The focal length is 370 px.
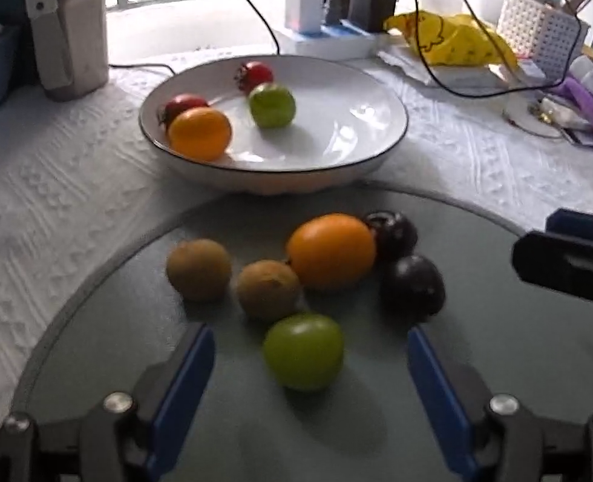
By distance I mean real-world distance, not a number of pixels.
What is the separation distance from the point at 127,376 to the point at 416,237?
0.463ft

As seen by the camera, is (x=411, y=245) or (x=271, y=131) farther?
(x=271, y=131)

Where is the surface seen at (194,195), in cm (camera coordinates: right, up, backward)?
(-5.8, 2.6, -20.6)

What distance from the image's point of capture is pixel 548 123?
314 mm

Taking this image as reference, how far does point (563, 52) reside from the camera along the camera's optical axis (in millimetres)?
335

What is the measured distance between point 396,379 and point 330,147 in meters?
0.15

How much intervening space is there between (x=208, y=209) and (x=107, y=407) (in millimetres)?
139

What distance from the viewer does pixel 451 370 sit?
0.09m

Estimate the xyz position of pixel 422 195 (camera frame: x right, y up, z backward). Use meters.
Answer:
(0.077, 0.028, -0.218)

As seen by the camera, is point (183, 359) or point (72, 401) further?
point (72, 401)

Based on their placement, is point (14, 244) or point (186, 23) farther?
point (186, 23)

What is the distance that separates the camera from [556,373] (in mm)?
138

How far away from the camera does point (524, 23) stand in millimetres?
337

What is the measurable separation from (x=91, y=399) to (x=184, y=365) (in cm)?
6.7

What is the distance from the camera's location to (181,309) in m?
0.15

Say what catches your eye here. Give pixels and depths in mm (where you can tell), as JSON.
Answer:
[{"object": "white basket", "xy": [544, 26], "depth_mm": 312}, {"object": "white bowl", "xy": [359, 150]}, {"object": "steel tumbler", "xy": [72, 17], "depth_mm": 229}, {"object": "yellow bag", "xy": [450, 38], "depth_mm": 301}, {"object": "green fruit", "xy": [303, 351], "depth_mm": 121}]

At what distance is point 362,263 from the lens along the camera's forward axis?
0.15 meters

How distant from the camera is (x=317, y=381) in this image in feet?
0.40
